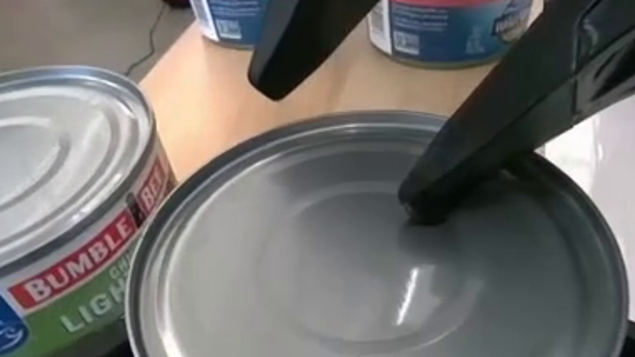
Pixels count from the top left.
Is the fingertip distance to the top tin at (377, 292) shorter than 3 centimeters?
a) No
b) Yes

b)

